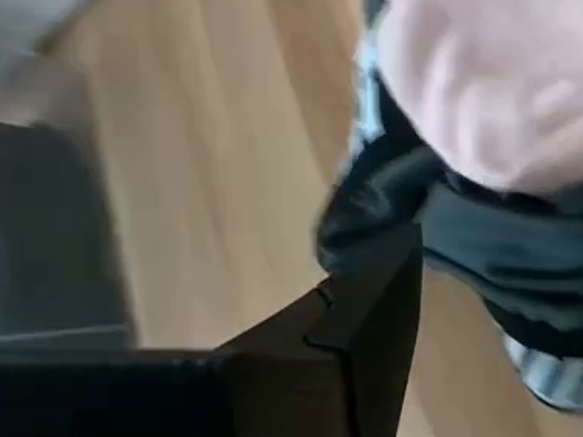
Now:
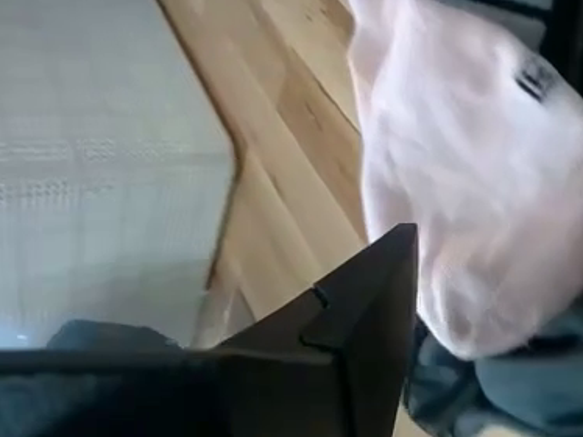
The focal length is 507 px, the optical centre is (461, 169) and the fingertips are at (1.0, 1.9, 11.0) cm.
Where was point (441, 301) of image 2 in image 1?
[468, 132]
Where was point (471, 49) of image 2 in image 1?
out of view
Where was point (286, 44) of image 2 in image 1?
out of view
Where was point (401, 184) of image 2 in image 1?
[447, 3]
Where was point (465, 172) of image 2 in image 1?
[526, 17]
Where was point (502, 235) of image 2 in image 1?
[563, 89]
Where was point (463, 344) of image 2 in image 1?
[495, 177]
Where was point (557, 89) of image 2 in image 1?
out of view
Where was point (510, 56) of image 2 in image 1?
out of view
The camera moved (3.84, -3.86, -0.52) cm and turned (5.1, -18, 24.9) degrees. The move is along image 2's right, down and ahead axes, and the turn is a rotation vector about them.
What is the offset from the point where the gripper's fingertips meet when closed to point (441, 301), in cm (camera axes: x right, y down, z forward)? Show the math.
Match in image 1: (468, 132)
Lens distortion: small
Without the rotation = (468, 132) rotated by (-5.1, 18, -24.9) degrees = (620, 140)
Parallax in x = 620 − 441 = 179 px
Pixels from centre = 620 − 461 = 159 px
Depth = (focal length × move right − pixels from centre × move ahead) ÷ parallax = (507 × 3.84 − 159 × (-0.52)) ÷ 179 = (1946.88 − (-82.68)) ÷ 179 = 2029.56 ÷ 179 = 11.3 cm
Right of the camera = (x − centre x) × depth ÷ focal length = (441 − 461) × 11.3 ÷ 507 = -0.4 cm
Down from the camera = (y − centre y) × depth ÷ focal length = (301 − 169) × 11.3 ÷ 507 = 2.9 cm
From the fingertips = (right, down, depth) − fingertips = (-0.4, 2.9, 11.3) − (1.0, 1.9, 11.0) = (-1.4, 1.0, 0.3) cm
Between the fingers? maybe
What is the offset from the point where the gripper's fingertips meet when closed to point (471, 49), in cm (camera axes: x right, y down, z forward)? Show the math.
Match in image 1: out of view, so can't triangulate
Depth ≈ 10.7 cm
Right of the camera = (x − centre x) × depth ÷ focal length = (471 − 461) × 10.7 ÷ 507 = 0.2 cm
Down from the camera = (y − centre y) × depth ÷ focal length = (49 − 169) × 10.7 ÷ 507 = -2.5 cm
From the fingertips = (right, down, depth) − fingertips = (0.2, -2.5, 10.7) − (1.0, 1.9, 11.0) = (-0.8, -4.4, -0.3) cm
Between the fingers? no
